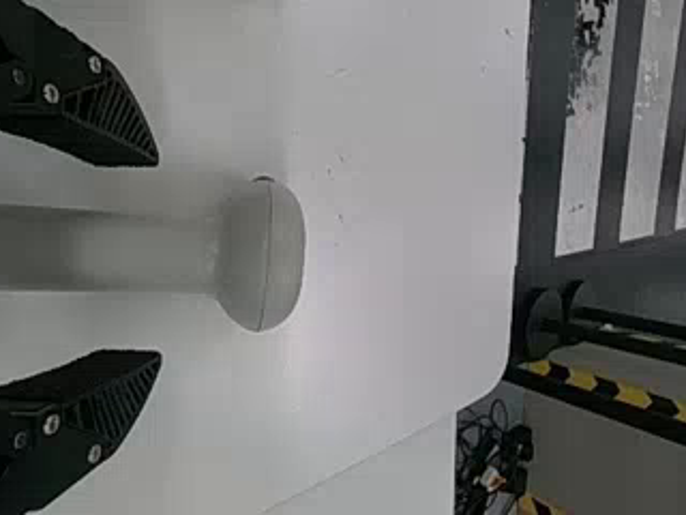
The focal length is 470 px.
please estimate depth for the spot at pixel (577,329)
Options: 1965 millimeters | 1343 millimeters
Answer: 1965 millimeters
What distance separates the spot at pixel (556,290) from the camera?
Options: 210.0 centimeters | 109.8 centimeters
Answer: 210.0 centimeters
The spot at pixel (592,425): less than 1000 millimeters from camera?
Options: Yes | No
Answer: No
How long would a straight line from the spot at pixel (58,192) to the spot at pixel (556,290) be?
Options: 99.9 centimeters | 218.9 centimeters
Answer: 218.9 centimeters
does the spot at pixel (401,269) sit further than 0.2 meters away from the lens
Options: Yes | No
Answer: Yes
